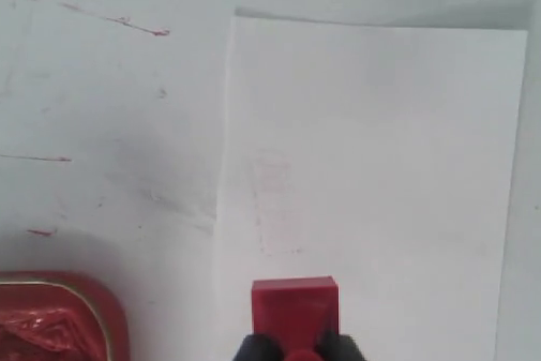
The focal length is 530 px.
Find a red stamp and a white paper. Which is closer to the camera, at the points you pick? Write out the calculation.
Red stamp: pixel (295, 309), depth ~ 11.6 cm
White paper: pixel (389, 162), depth ~ 19.6 cm
Compare the depths: 11.6 < 19.6
Closer: red stamp
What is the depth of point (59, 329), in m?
0.19
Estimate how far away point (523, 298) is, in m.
0.20
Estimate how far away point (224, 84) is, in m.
0.19
